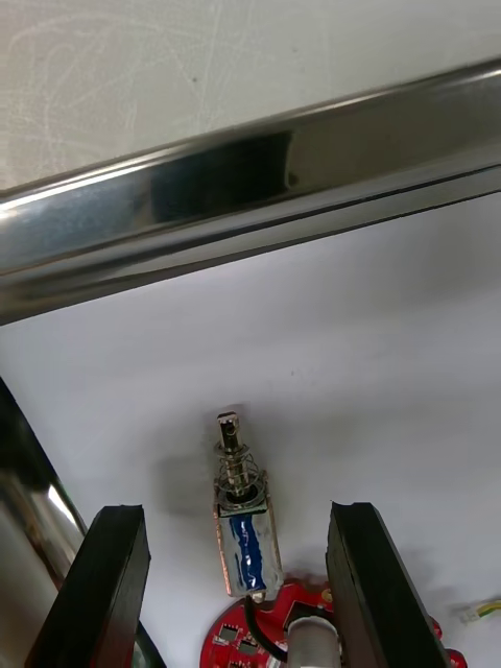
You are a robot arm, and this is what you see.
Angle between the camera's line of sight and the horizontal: 69 degrees
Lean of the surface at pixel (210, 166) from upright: 85 degrees
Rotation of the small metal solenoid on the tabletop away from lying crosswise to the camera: 82 degrees
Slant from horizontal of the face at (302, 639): 88 degrees
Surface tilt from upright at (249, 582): 83 degrees
